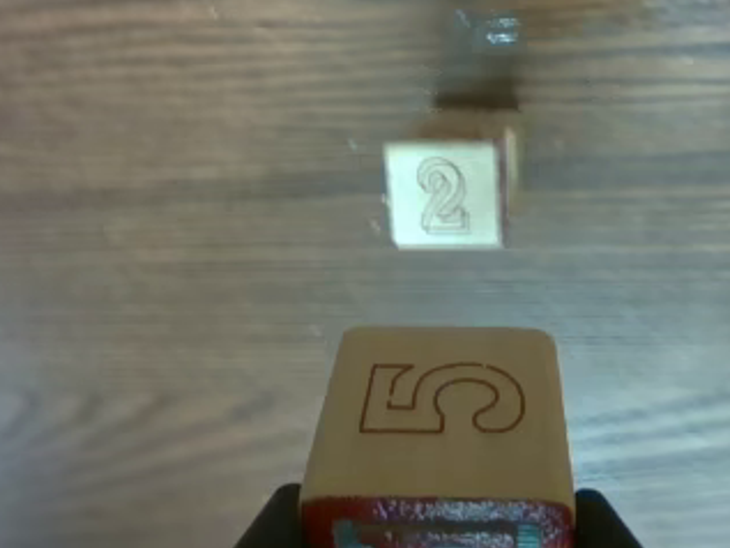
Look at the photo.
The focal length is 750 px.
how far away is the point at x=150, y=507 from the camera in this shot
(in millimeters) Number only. 358
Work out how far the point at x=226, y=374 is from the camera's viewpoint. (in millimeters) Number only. 318
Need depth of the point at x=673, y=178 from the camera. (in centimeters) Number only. 23.8
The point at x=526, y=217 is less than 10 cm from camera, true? no
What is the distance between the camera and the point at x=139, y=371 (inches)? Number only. 13.0
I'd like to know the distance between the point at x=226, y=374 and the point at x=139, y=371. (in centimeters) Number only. 3.9
